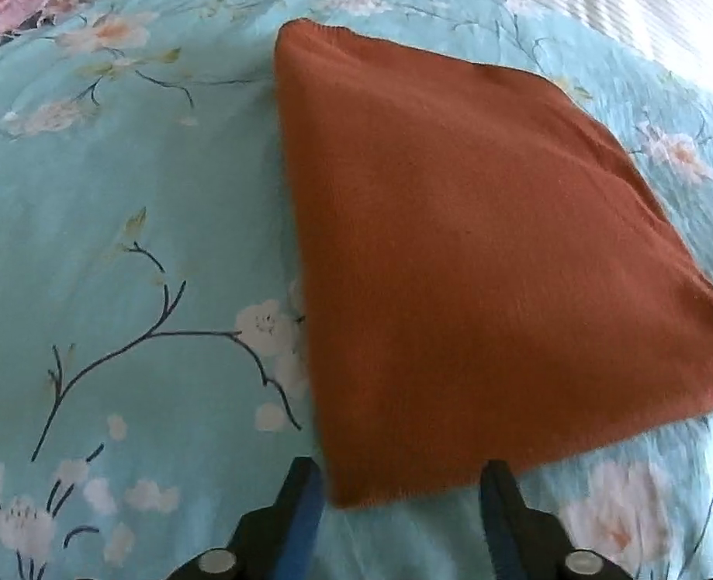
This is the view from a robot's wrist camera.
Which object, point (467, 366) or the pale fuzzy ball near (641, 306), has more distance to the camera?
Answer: Not visible.
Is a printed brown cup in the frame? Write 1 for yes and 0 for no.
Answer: 0
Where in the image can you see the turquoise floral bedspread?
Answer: (22, 262)
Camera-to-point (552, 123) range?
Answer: Approximately 290 mm.
